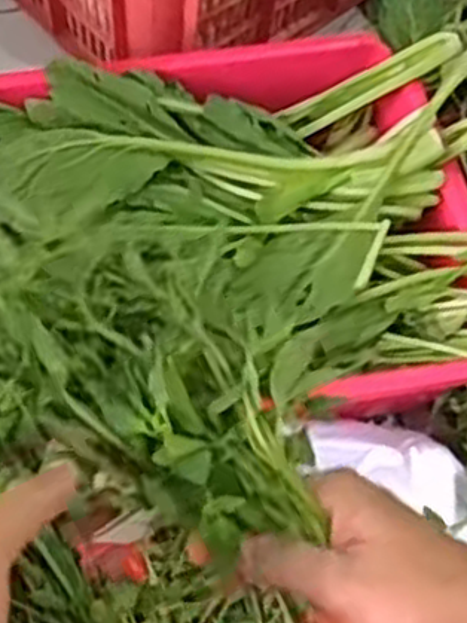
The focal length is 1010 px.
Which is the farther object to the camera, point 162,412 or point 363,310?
point 363,310

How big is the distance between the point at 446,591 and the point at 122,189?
480mm

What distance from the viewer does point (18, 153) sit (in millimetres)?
765

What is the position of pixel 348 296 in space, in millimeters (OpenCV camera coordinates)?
(84, -12, 743)

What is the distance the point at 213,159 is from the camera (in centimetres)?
79.9

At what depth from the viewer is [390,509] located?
39.8 centimetres

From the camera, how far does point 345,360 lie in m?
0.735

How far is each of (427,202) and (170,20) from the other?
270 mm

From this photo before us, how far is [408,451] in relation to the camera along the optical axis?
0.746 m

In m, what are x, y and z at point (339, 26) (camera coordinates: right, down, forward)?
(0.109, -0.291, 1.009)

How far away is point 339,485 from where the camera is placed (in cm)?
41.3

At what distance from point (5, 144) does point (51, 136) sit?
0.039 metres

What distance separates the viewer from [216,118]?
815 mm

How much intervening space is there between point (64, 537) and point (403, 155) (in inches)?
18.26

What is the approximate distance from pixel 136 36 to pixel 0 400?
0.565 metres

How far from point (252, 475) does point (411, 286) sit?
14.62 inches

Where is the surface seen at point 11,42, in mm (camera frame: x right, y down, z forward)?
(-225, -273, 992)

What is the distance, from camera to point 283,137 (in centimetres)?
81.6

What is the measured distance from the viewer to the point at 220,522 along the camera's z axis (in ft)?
1.282

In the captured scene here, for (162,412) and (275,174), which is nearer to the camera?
(162,412)
